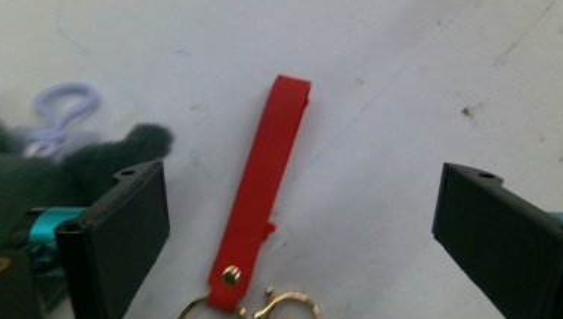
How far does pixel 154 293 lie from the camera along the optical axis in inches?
5.17

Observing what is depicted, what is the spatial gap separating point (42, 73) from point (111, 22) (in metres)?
0.045

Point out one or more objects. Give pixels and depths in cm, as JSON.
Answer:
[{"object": "red strap", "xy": [262, 189], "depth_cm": 13.9}]

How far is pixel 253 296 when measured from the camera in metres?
0.134

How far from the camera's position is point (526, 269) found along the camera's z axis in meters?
0.068

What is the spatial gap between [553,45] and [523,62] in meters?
0.024

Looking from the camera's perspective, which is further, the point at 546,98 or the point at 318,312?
the point at 546,98

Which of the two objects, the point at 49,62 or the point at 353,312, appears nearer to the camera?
the point at 353,312

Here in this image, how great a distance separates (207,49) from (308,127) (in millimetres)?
70

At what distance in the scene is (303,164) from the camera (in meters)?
0.154

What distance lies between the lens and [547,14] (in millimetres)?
196

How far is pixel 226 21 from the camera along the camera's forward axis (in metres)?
0.179

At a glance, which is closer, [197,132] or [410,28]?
[197,132]

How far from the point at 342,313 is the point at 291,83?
10.4 centimetres

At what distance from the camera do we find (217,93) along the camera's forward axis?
0.537 feet

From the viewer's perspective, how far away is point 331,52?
17.7 centimetres

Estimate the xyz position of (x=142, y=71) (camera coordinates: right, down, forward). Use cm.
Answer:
(-7.3, -4.6, 16.5)

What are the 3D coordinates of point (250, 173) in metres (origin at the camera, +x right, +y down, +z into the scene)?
(-0.014, 0.006, 0.140)
